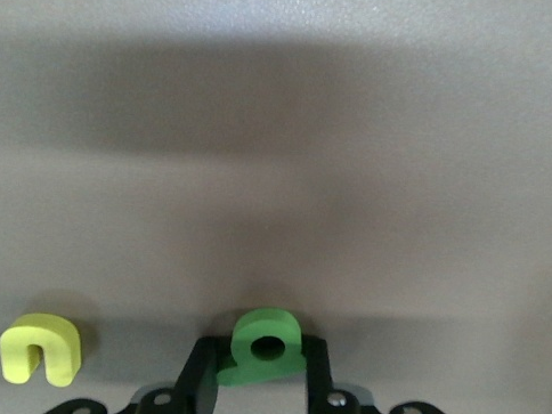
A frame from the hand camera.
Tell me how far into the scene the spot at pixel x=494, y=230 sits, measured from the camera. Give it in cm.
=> Around 13.9 centimeters
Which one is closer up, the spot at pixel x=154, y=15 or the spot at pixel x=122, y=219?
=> The spot at pixel x=154, y=15
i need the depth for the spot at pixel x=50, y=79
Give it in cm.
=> Around 12.6 centimeters
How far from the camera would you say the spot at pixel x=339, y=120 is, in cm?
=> Around 12.8 centimeters
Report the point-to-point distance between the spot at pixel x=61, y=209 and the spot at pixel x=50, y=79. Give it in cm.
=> Around 3.9 centimeters
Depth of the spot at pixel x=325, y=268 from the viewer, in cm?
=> Around 14.5 centimeters
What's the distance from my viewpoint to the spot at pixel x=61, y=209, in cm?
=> Around 13.9 centimeters
